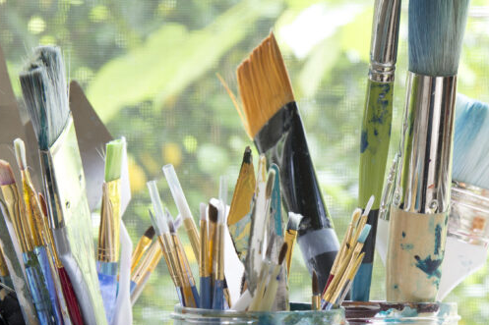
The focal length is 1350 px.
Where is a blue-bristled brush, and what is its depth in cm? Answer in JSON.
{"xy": [425, 132], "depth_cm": 70.8}
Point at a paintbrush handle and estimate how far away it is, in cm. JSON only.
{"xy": [373, 171], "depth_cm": 73.8}
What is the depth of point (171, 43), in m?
0.853
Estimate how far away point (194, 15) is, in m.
0.851
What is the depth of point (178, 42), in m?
0.853
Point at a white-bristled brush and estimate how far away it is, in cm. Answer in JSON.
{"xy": [473, 189], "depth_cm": 75.0}
